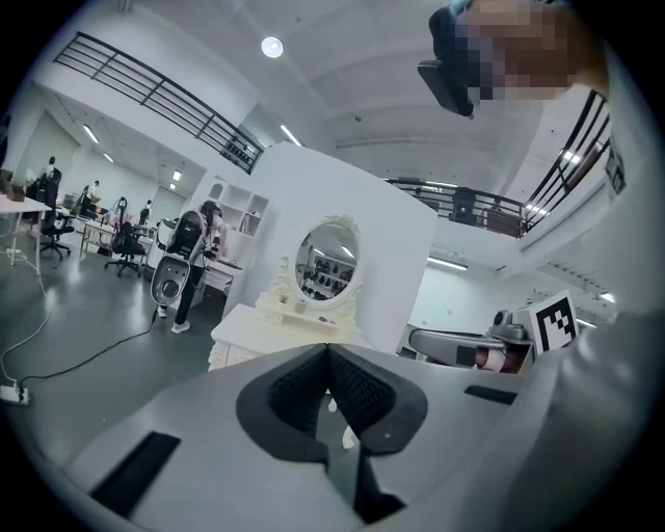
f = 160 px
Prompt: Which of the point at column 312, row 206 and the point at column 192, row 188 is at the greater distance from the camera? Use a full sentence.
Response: Checking the point at column 312, row 206 against the point at column 192, row 188, the farther from the camera turns out to be the point at column 192, row 188.

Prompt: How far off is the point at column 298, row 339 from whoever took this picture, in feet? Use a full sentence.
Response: From where the picture was taken, the point at column 298, row 339 is about 2.7 feet away.

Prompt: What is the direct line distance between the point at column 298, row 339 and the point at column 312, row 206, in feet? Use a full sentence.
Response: As the crow flies, the point at column 298, row 339 to the point at column 312, row 206 is 5.6 feet.

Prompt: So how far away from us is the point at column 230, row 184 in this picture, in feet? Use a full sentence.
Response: The z-distance from the camera to the point at column 230, row 184 is 6.5 feet.

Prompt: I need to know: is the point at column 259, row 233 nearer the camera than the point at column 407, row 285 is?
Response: no

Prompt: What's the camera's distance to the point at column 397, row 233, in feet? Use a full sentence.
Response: The camera is separated from the point at column 397, row 233 by 4.6 feet.

